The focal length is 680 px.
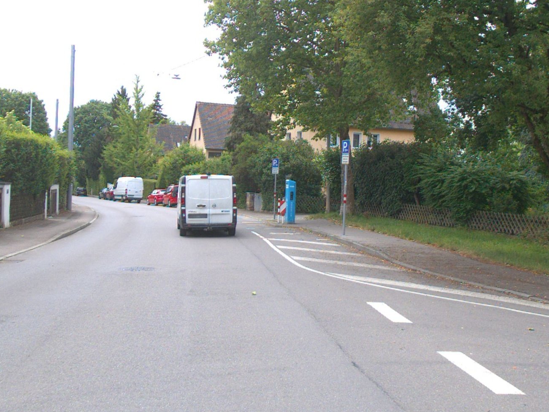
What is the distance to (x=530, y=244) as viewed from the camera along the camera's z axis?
19.6 metres

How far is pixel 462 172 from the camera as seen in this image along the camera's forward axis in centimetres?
2624

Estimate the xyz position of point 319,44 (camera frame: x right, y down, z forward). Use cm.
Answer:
(196, -672, 2957)

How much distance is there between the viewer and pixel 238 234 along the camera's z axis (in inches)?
918

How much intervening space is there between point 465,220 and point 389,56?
44.6 feet

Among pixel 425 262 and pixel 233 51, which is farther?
pixel 233 51

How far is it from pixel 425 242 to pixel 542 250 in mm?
3107

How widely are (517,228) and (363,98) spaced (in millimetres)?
9323

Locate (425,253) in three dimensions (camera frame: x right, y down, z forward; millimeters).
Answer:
(3623, 1096, 16443)

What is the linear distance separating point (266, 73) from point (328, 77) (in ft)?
8.87

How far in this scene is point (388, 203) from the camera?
31.1 metres

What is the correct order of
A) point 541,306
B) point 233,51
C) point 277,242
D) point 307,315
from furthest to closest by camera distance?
1. point 233,51
2. point 277,242
3. point 541,306
4. point 307,315

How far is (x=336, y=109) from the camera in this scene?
2863 centimetres

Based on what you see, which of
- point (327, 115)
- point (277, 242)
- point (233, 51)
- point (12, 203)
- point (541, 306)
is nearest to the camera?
point (541, 306)

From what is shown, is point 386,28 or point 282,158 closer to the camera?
point 386,28

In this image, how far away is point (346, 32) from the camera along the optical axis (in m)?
14.4

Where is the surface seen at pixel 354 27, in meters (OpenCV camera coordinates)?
(2.01, -4.26, 17.00)

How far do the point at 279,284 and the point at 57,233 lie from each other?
1232 cm

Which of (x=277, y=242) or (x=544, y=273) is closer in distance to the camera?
(x=544, y=273)

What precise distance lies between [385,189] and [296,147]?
1251 cm

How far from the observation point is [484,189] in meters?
25.8

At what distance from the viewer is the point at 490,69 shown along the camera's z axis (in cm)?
1422

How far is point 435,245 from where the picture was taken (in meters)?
18.9
